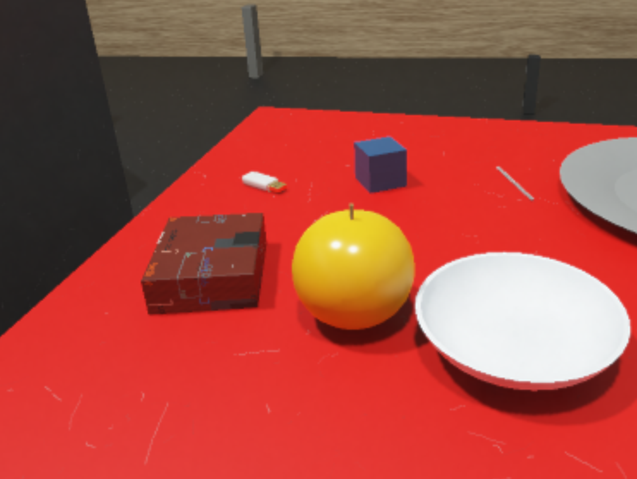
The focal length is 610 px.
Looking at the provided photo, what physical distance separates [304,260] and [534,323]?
0.152m

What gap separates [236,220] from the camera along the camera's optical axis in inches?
18.70

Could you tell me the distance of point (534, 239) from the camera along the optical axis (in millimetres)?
477

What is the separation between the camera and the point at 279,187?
0.571 m

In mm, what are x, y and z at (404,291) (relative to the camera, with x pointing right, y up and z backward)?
(53, -31, -372)

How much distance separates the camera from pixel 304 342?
1.281ft

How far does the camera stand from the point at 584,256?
451 mm

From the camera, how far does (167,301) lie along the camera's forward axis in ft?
1.381

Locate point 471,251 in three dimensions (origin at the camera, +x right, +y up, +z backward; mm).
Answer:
(119, -9, -468)

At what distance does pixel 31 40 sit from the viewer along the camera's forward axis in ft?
2.384

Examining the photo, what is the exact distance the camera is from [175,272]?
418 mm

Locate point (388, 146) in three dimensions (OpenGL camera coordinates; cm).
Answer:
(6.6, 8.6, -56.3)

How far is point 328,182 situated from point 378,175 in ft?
0.181

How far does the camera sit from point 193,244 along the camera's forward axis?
0.448m
